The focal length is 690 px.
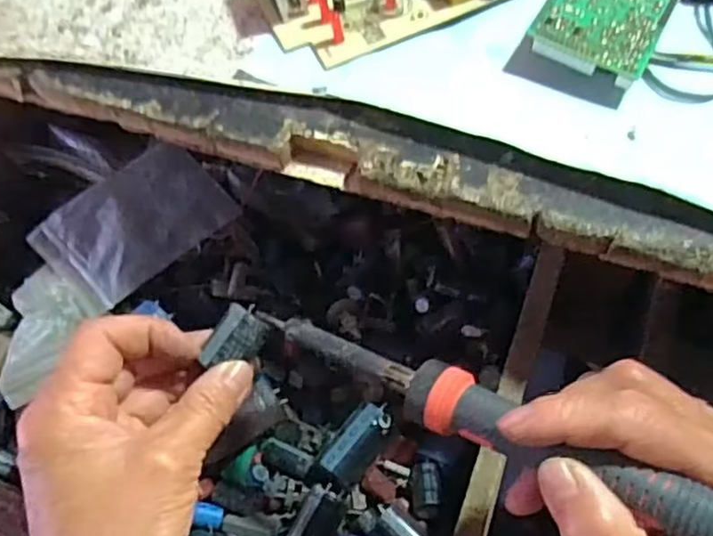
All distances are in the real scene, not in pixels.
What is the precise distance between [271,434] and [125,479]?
12.9 cm

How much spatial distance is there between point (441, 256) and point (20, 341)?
24.6cm

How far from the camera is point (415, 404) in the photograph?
0.268 meters

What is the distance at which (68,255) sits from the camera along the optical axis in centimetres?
41.4

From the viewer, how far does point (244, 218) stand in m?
0.429

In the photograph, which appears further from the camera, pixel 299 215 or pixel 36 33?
pixel 299 215

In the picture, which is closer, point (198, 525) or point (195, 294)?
point (198, 525)

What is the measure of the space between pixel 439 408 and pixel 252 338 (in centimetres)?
10.1

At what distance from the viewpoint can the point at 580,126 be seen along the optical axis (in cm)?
29.2

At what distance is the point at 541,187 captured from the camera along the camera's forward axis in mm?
287

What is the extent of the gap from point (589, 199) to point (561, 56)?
69 millimetres

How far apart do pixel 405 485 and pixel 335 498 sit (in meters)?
0.046

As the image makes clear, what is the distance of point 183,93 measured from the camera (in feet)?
1.101

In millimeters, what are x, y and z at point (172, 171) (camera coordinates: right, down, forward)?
(-110, -59, 429)

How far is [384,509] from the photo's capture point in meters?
0.360

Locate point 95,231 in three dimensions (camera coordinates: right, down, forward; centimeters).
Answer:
(-15.0, -2.2, 41.5)

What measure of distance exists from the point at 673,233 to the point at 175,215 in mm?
278

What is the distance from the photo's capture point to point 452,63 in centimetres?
32.5

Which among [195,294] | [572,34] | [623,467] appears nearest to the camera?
[623,467]

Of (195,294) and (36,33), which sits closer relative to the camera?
(36,33)

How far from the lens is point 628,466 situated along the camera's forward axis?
228 millimetres

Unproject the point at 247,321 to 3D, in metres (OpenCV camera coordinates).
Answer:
(-0.049, 0.024, 0.320)

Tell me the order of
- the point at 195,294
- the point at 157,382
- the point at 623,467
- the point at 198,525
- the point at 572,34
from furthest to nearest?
the point at 195,294 > the point at 198,525 > the point at 157,382 > the point at 572,34 > the point at 623,467
